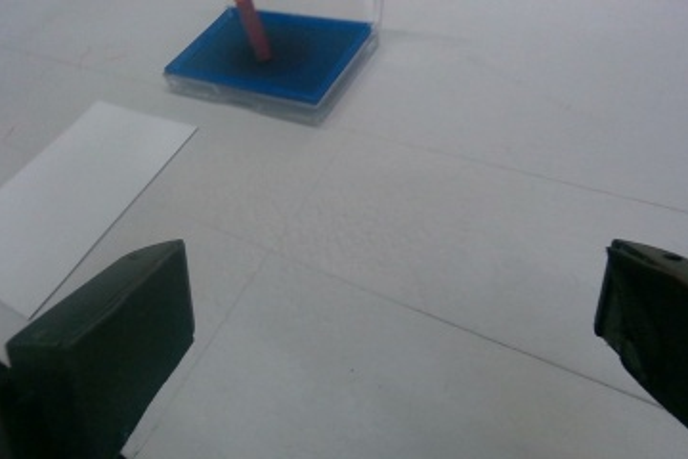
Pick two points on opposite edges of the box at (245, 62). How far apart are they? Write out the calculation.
Physical size ≈ 14.3 cm
Edges: (172, 62), (364, 62)
Size in pixels = 364 - 172 = 192 px
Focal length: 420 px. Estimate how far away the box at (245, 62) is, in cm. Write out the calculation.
Depth = focal length · physical size / size in pixels = 420 · 14.3 / 192 = 31.3 cm
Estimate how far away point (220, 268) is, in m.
0.215
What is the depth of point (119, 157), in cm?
28.0
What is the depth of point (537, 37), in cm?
27.9
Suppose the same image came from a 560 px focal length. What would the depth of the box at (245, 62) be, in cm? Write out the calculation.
Depth = focal length · physical size / size in pixels = 560 · 14.3 / 192 = 41.7 cm
